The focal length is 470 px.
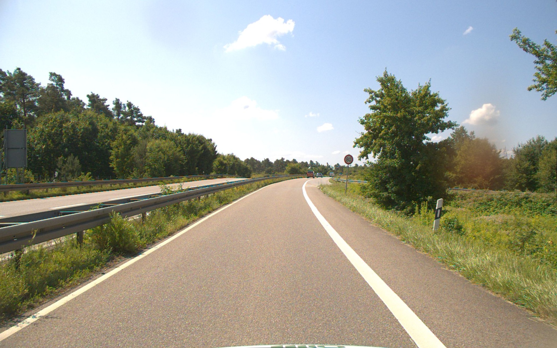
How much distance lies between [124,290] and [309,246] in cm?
447

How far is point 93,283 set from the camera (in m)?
6.29

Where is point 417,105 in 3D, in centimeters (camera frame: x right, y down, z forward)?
(621, -290, 2170)

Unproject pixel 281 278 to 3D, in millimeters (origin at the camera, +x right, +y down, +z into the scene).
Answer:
(-16, 1478, 6750)

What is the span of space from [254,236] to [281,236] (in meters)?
0.66

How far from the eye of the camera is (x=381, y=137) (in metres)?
22.0

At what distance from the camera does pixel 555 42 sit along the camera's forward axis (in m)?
7.54

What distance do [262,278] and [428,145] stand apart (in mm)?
15423

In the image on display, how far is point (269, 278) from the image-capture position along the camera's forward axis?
22.1 feet

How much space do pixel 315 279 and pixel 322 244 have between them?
331 centimetres

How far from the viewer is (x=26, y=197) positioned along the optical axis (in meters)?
23.2

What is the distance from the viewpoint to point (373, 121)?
22.8 metres

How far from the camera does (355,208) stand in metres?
19.2

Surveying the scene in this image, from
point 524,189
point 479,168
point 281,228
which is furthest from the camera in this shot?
point 479,168

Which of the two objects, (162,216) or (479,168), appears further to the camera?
(479,168)

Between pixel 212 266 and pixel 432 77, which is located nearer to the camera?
pixel 212 266

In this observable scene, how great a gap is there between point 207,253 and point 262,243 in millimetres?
1694

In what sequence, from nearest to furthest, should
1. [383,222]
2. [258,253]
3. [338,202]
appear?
[258,253] → [383,222] → [338,202]

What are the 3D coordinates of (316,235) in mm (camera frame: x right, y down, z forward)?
(828, 1503, 11543)

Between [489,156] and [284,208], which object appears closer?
[284,208]

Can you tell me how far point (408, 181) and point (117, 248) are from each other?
48.1ft

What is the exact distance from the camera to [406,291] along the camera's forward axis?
6.20 meters

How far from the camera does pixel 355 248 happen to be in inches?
375
